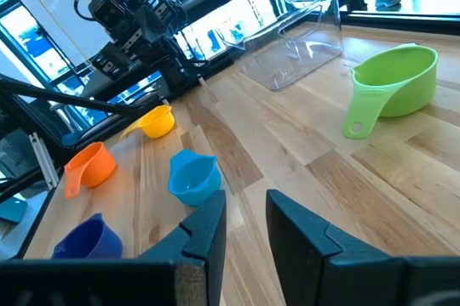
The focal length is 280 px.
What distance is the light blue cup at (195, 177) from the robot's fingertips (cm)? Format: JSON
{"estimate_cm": 25.9}
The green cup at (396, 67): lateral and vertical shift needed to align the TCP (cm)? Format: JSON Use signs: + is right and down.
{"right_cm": 19.1, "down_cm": -3.8}
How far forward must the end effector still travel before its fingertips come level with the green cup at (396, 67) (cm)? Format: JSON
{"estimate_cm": 23.8}
